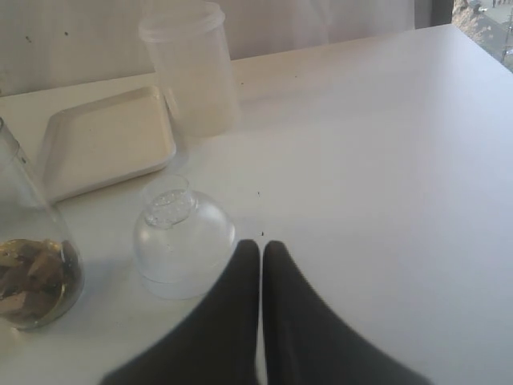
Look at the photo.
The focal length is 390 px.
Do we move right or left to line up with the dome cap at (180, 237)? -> Left.
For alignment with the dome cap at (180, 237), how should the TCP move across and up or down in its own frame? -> Left: 0.057 metres, then down: 0.076 metres.
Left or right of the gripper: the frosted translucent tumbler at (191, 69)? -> Left.
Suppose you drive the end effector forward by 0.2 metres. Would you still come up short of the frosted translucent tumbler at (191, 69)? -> Yes.
